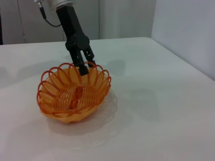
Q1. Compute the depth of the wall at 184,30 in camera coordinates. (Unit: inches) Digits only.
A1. 25.6

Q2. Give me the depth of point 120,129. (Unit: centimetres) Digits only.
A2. 37.0

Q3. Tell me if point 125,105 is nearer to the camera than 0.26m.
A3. nope

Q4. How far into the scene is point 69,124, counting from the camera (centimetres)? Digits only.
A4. 37.5

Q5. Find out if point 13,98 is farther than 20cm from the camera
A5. yep

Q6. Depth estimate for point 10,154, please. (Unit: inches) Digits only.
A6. 12.2

